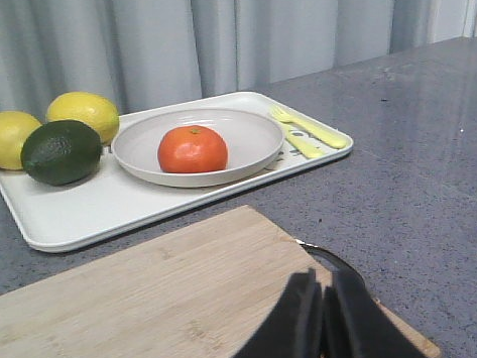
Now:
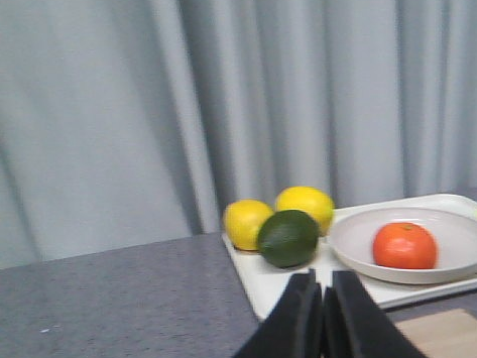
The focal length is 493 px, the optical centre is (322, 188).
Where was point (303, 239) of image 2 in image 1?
[80, 152]
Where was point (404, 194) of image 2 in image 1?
[203, 93]
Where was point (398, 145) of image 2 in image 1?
[188, 42]
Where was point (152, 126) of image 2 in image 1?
out of view
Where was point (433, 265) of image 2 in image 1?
[223, 166]
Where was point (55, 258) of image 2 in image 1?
out of view
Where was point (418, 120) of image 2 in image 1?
[207, 14]
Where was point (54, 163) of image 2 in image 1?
out of view
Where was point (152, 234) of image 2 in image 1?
out of view
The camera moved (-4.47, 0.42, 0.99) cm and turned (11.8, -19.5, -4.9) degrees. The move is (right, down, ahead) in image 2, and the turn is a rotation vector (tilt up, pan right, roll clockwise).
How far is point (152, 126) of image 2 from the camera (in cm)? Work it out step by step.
In image 1: out of view, so can't triangulate
Estimated depth ~ 65.1 cm
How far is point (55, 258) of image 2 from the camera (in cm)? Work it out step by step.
In image 1: out of view, so can't triangulate
Estimated depth ~ 65.0 cm
